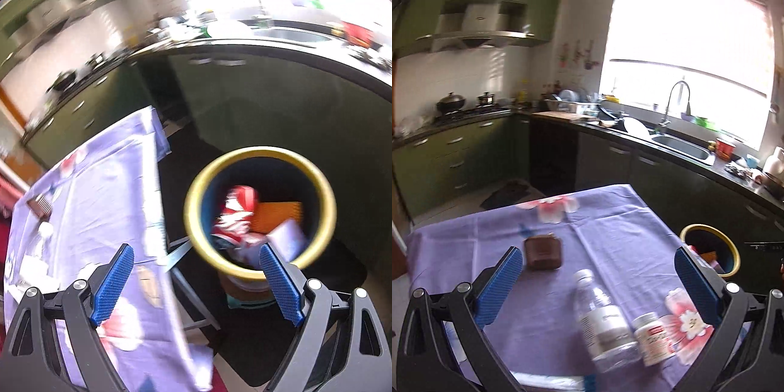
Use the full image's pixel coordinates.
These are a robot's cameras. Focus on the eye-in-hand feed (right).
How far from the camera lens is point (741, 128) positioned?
90.8 centimetres

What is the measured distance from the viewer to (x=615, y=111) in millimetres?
1480

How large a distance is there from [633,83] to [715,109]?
728 mm

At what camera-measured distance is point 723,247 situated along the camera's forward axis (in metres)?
0.506

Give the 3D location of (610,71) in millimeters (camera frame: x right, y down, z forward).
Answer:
(197, -1175, 1465)

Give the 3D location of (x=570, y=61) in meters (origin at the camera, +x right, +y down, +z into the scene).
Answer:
(-0.210, -1.423, 1.588)

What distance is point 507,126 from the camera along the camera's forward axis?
159.1 cm

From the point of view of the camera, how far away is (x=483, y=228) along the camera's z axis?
37.6cm

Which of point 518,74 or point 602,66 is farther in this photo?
point 518,74

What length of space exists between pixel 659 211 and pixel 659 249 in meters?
0.604

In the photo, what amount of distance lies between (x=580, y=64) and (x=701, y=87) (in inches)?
46.03

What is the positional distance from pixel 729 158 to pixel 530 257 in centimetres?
127.6

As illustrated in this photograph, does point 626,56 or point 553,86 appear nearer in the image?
point 626,56

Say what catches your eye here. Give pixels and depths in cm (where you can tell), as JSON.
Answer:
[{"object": "purple floral tablecloth", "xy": [494, 241], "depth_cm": 36.3}, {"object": "small white pill bottle", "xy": [652, 339], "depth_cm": 18.7}, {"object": "clear plastic bottle", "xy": [602, 320]}]

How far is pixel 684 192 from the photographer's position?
824 mm

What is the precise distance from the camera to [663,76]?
118.7cm

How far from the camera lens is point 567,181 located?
4.595ft

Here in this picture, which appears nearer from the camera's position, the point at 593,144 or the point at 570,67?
the point at 593,144
